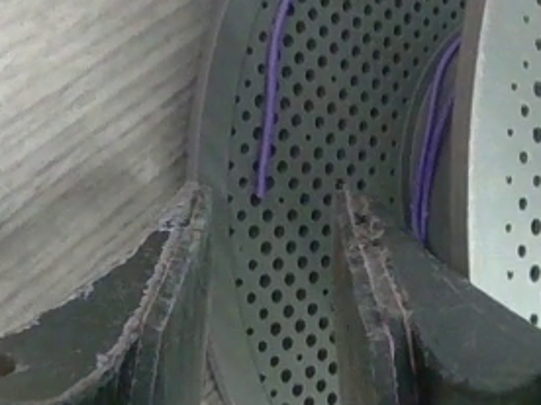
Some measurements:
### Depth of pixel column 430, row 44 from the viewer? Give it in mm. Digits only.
197

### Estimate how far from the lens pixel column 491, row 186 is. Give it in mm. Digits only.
121

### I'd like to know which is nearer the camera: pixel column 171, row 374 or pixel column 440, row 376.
pixel column 440, row 376

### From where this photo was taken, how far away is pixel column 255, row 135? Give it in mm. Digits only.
173

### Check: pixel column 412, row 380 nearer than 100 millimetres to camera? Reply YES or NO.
YES

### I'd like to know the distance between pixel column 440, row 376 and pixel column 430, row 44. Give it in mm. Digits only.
141

